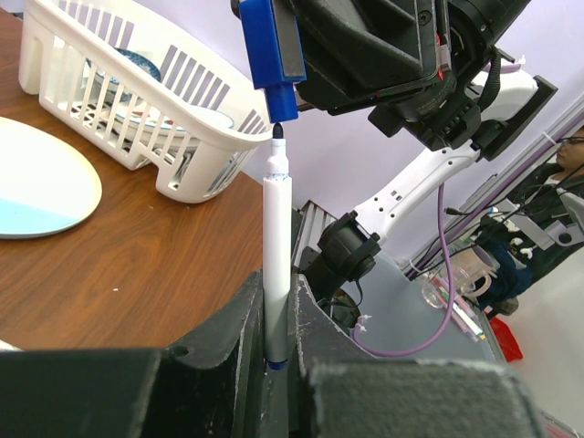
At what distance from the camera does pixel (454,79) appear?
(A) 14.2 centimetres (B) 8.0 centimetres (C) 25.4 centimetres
(C)
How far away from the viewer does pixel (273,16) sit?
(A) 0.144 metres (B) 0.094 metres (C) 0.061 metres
(B)
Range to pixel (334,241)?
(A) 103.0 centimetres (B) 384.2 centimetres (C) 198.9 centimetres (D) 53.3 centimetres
(D)
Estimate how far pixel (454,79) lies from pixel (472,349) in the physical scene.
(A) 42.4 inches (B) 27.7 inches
(B)
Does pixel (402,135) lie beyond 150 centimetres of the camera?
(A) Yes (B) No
(B)
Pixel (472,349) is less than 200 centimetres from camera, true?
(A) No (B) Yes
(B)
